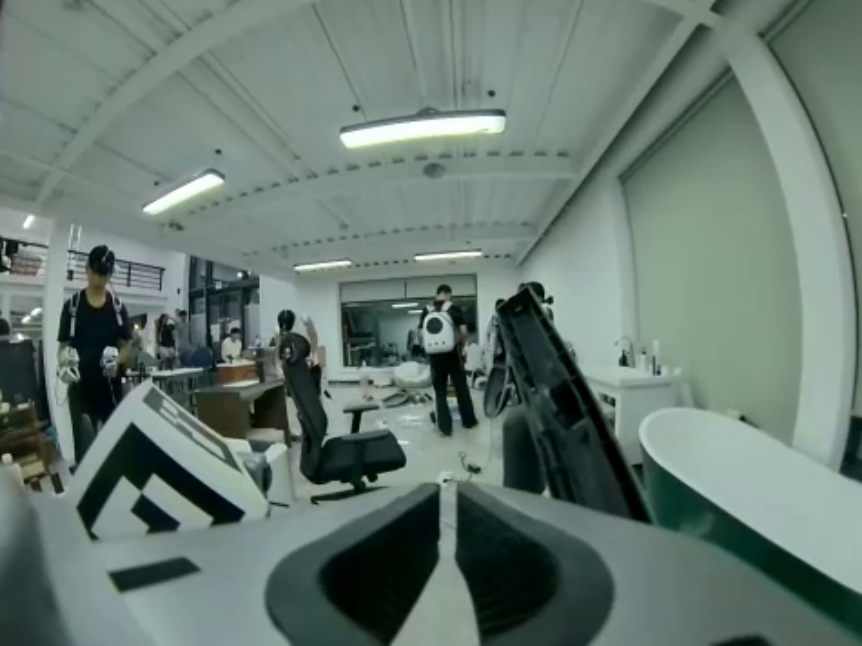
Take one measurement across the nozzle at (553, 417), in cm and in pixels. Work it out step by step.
Physical size ≈ 4.8 cm
Edges: (530, 428), (596, 400)
Size in the image = √((596 − 530)² + (428 − 400)²) = 72 px
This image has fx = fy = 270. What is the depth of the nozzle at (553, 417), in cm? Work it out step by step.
Depth = focal length × physical size ÷ size in the image = 270 × 4.8 ÷ 72 = 18.0 cm
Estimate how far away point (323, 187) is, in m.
2.529
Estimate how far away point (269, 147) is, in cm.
192.7
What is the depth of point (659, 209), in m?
1.727
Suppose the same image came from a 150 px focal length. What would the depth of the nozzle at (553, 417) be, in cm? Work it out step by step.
Depth = focal length × physical size ÷ size in the image = 150 × 4.8 ÷ 72 = 10.0 cm
